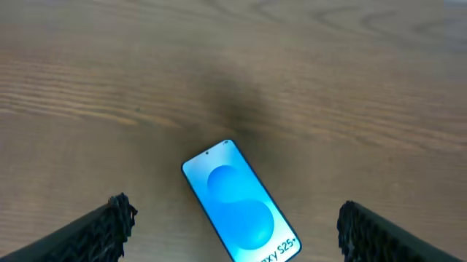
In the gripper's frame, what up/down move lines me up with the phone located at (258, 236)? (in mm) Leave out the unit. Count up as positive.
-148

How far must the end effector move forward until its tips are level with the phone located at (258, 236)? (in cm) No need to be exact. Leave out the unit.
11

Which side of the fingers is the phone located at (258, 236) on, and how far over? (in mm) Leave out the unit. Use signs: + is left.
-26

